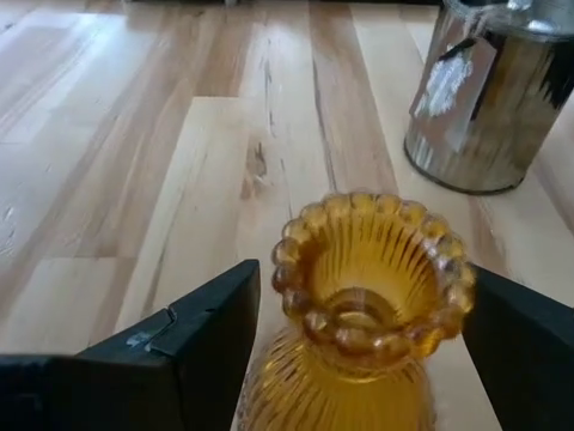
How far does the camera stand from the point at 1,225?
0.683 feet

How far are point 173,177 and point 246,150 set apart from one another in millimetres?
49

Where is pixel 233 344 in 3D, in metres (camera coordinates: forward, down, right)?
(0.085, 0.028, -0.011)

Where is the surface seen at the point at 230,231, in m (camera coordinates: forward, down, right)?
(0.204, 0.008, -0.029)

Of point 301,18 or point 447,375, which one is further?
point 301,18

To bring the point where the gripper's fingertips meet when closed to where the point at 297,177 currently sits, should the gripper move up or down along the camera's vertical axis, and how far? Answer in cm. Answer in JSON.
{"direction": "up", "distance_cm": 4.2}

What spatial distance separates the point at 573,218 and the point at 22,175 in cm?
32.0

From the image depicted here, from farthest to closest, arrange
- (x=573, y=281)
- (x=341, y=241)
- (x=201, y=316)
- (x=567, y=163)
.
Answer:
(x=567, y=163) > (x=573, y=281) > (x=341, y=241) > (x=201, y=316)

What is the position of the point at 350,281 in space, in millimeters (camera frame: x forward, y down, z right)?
(101, 17, 17)

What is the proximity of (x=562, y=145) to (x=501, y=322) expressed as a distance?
0.806ft

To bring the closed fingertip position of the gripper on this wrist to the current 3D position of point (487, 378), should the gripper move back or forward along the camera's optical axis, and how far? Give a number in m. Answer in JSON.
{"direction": "back", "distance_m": 0.023}

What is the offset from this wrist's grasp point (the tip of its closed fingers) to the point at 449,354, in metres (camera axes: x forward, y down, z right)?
(0.048, 0.039, 0.048)

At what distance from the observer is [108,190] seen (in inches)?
8.88

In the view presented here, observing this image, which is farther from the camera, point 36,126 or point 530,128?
point 36,126

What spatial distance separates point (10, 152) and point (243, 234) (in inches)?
6.28

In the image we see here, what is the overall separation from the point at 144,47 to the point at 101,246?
0.23 metres

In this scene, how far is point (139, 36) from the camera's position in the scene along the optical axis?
14.63 inches

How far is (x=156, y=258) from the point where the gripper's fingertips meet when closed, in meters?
0.12

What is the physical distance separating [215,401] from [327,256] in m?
0.04

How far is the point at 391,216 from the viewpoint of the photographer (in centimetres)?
9.0

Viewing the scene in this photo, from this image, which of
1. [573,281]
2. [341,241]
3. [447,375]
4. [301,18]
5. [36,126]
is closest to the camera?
[341,241]

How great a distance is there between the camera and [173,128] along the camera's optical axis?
268mm

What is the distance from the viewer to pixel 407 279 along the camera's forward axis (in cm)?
9.3

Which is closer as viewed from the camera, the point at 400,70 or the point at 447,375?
the point at 447,375

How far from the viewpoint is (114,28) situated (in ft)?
1.27

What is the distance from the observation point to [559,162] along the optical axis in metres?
0.24

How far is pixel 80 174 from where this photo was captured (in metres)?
0.24
